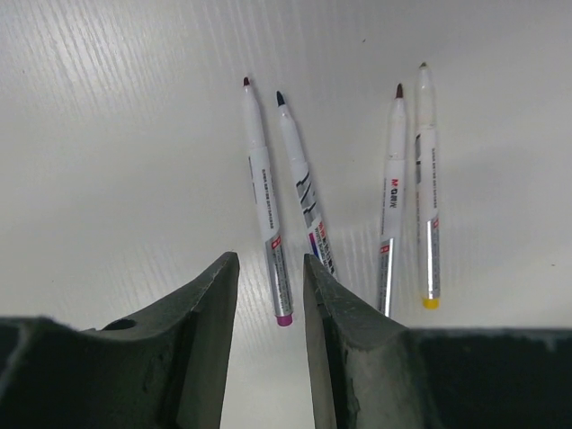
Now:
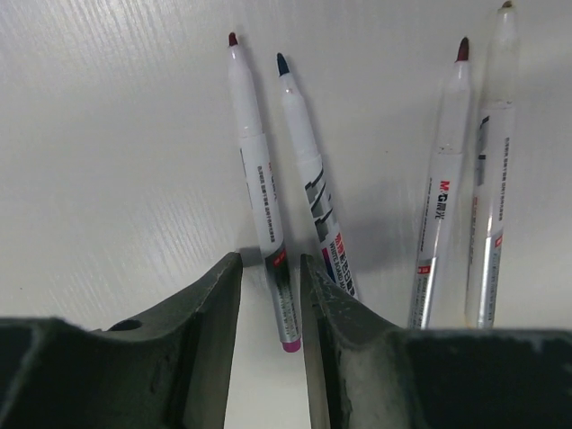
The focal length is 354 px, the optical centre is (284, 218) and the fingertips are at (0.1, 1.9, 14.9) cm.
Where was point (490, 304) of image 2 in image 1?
[435, 275]
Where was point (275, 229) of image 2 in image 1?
[274, 218]
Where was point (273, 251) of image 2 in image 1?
[272, 236]
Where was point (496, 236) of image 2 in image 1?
[433, 219]
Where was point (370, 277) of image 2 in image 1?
[346, 256]
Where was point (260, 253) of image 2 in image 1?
[261, 238]
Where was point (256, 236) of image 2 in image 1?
[259, 224]
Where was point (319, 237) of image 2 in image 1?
[307, 224]
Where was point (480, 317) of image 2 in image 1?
[429, 286]
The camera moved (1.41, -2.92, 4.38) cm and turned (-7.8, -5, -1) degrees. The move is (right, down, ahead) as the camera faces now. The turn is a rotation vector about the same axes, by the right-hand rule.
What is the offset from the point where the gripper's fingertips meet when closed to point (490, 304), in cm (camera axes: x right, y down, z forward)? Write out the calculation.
Match in image 1: (435, 275)
Lens distortion: small
Without the rotation = (435, 275) rotated by (7.8, 5, 1) degrees = (470, 231)
Parallax in y = 231 - 304 = -73 px
Pixels from centre = 231 - 218 = 13 px
Depth = (focal length × move down - pixels from centre × move ahead) / parallax = (354 × (-2.92) - 13 × 4.38) / (-73) = (-1033.68 - 56.94) / (-73) = -1090.62 / (-73) = 14.9 cm
Right of the camera ≈ 8.8 cm
Down from the camera ≈ 3.7 cm
Offset = (right, down, depth) - fingertips = (8.8, 3.7, 14.9) - (0.1, 1.9, 14.9) = (8.7, 1.8, 0.0) cm
Between the fingers? no
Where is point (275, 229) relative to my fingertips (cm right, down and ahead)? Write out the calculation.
Match in image 1: (274, 218)
Lens distortion: small
Without the rotation = (274, 218) rotated by (7.8, 5, 1) degrees = (305, 170)
Parallax in y = 170 - 229 = -59 px
Pixels from centre = 170 - 218 = -48 px
Depth = (focal length × move down - pixels from centre × move ahead) / parallax = (354 × (-2.92) - (-48) × 4.38) / (-59) = (-1033.68 - (-210.24)) / (-59) = -823.44 / (-59) = 14.0 cm
Right of the camera = (x - centre x) × depth / focal length = (275 - 284) × 14.0 / 354 = -0.4 cm
Down from the camera = (y - centre y) × depth / focal length = (229 - 218) × 14.0 / 354 = 0.4 cm
Offset = (right, down, depth) - fingertips = (-0.4, 0.4, 14.0) - (0.1, 1.9, 14.9) = (-0.5, -1.5, -0.9) cm
Between the fingers? maybe
